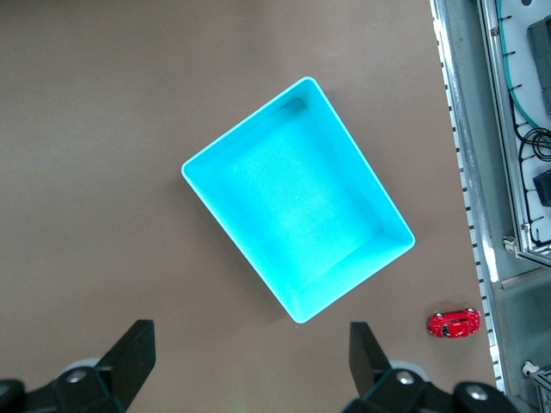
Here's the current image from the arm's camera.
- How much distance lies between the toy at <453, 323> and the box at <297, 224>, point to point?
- 37.3cm
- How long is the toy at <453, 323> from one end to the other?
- 10.5cm
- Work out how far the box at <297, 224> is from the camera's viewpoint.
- 62.5cm
